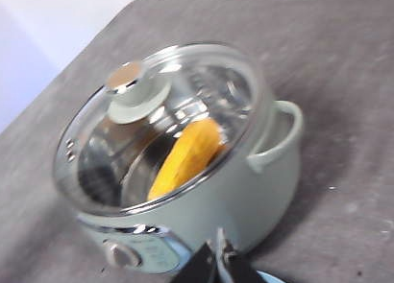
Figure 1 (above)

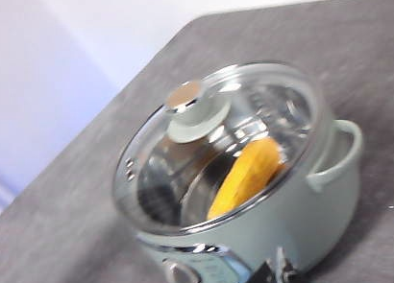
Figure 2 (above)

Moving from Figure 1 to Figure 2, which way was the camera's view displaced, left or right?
left
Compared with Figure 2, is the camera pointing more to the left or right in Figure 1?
right
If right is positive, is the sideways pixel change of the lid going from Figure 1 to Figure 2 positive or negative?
positive
